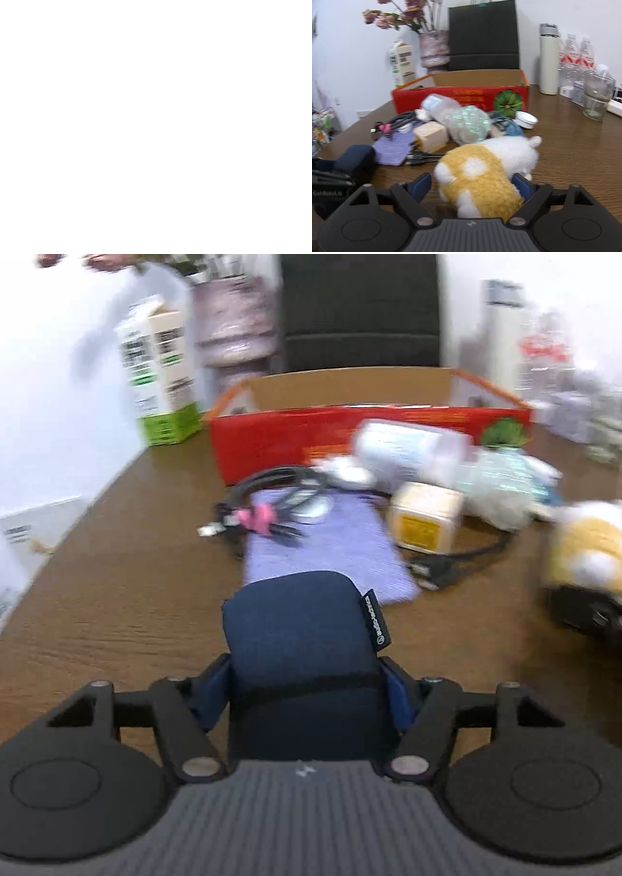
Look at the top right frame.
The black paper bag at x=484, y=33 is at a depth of 46.9 cm.
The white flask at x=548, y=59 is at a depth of 40.0 cm.
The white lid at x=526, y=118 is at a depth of 26.6 cm.
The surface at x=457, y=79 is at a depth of 53.6 cm.
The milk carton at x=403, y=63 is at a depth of 52.8 cm.
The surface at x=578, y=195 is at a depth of 7.0 cm.
